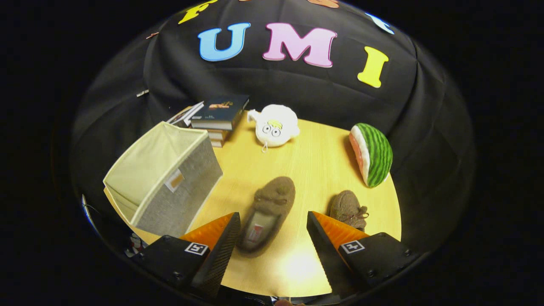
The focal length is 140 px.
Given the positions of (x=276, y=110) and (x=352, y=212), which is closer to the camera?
(x=352, y=212)

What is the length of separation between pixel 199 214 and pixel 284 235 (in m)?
0.210

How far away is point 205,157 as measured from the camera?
26.7 cm

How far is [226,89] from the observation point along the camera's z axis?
0.682 m

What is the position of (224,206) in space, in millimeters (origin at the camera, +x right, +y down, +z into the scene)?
(-126, 135, 309)

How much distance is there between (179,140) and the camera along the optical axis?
0.967ft

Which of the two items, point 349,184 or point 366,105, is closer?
point 349,184

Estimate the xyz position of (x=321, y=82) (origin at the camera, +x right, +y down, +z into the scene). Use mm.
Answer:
(237, -454, 599)

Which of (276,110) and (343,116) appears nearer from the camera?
(276,110)

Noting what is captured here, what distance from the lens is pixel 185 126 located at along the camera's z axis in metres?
0.396

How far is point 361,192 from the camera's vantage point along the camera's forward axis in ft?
1.161

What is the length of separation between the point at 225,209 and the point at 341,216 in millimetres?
269

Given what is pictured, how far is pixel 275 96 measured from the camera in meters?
0.693

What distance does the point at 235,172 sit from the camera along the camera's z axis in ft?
1.284

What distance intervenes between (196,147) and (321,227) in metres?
0.244

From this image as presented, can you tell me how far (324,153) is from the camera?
48.3 cm

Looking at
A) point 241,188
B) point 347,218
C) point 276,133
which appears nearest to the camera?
point 347,218

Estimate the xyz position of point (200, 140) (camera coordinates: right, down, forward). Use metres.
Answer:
(-0.141, -0.039, 0.235)

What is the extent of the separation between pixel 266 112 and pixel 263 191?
31.6 cm

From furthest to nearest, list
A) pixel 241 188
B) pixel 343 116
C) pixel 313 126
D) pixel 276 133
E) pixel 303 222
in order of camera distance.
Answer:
pixel 343 116 → pixel 313 126 → pixel 276 133 → pixel 241 188 → pixel 303 222

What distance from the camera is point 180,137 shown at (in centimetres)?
28.3

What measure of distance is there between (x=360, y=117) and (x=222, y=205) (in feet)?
2.879

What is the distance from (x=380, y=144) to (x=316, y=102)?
0.456 metres
